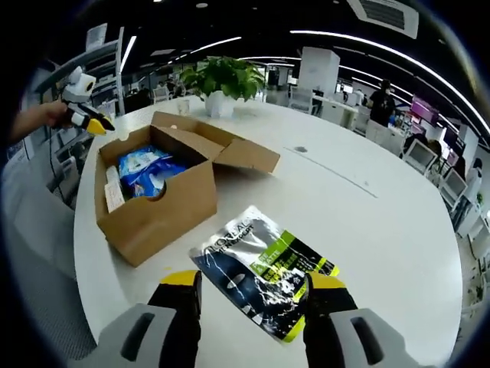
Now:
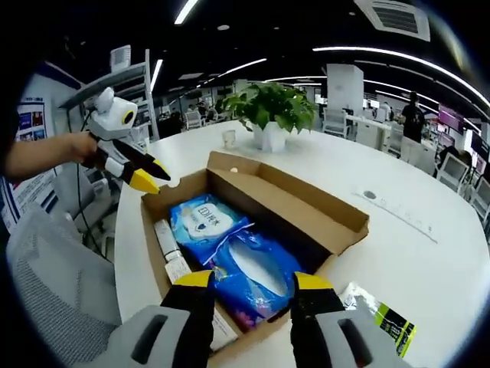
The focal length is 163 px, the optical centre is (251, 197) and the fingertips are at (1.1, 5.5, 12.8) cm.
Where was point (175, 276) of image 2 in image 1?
[110, 197]
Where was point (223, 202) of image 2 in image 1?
[159, 148]
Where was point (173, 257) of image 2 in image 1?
[113, 185]
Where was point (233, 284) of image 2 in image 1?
[145, 194]
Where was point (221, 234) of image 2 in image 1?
[148, 167]
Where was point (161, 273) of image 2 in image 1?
[100, 196]
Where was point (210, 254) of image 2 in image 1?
[136, 178]
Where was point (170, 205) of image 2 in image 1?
[120, 155]
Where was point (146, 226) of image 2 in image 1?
[98, 169]
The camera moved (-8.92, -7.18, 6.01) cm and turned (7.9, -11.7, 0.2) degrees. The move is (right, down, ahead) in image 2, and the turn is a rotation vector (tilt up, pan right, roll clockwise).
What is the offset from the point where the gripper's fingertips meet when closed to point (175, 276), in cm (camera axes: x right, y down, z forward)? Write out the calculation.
Match in image 1: (110, 197)
Lens distortion: too large to triangulate
Depth ≈ 15.1 cm
Right of the camera ≈ -8.5 cm
Down from the camera ≈ 8.8 cm
From the fingertips = (right, down, depth) - fingertips = (-8.5, 8.8, 15.1) - (1.1, 5.5, 12.8) = (-9.6, 3.3, 2.3) cm
Between the fingers? no
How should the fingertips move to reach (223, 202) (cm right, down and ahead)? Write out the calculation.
Match in image 1: (159, 148)
Lens distortion: too large to triangulate
Depth ≈ 30.1 cm
Right of the camera = (x - centre x) × depth / focal length = (223 - 251) × 30.1 / 163 = -5.2 cm
Down from the camera = (y - centre y) × depth / focal length = (202 - 197) × 30.1 / 163 = 0.9 cm
From the fingertips = (right, down, depth) - fingertips = (-5.2, 0.9, 30.1) - (1.1, 5.5, 12.8) = (-6.3, -4.6, 17.3) cm
Between the fingers? no
